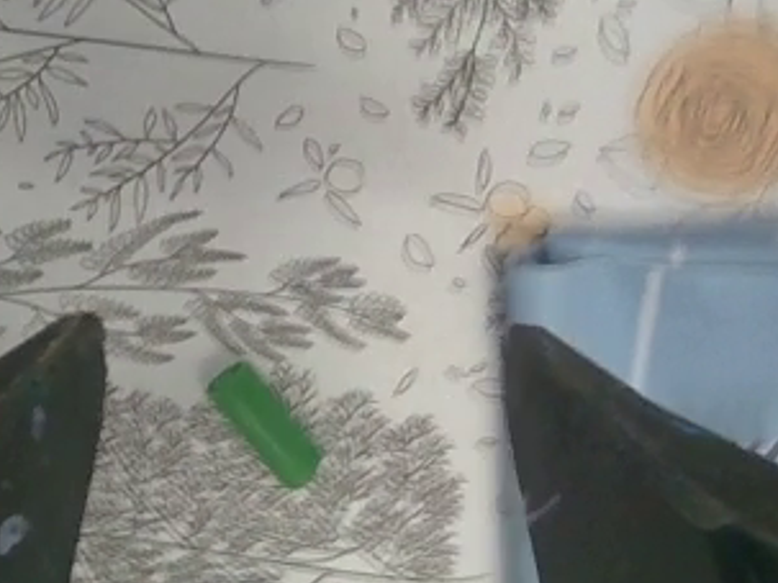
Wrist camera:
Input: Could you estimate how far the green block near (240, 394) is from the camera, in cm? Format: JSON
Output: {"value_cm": 22.9}
